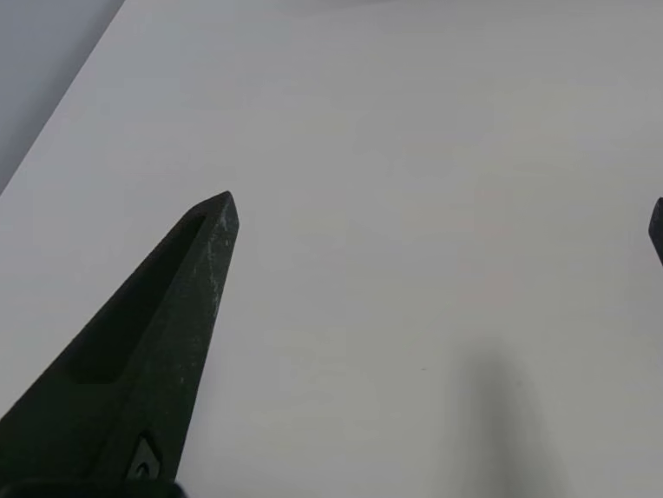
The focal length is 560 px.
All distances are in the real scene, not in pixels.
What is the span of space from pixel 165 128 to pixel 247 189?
0.091m

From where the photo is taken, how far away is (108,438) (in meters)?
0.071

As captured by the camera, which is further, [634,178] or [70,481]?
[634,178]

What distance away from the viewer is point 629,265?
0.197m

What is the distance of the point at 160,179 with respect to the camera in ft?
1.016

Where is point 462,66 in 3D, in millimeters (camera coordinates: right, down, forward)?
(76, -106, 314)

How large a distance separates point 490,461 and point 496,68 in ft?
0.724

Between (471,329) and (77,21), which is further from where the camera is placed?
(77,21)

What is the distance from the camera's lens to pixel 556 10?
1.086ft

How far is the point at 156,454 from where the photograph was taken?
85mm

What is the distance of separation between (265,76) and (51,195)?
0.462ft

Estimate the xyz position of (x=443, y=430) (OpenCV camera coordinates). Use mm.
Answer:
(36, 58, 177)

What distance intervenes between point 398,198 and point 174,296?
0.172 meters

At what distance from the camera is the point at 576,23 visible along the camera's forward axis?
316 mm

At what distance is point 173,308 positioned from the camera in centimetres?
9.2

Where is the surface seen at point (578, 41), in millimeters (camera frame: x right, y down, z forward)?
(142, -120, 303)

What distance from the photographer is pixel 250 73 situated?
367 mm

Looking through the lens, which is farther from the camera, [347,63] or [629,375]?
[347,63]

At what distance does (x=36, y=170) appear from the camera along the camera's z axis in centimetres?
34.6

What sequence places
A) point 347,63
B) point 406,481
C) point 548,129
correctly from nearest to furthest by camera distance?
point 406,481
point 548,129
point 347,63

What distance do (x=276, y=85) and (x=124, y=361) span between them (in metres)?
0.289

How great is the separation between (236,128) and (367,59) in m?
0.092

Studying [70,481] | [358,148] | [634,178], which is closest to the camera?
[70,481]
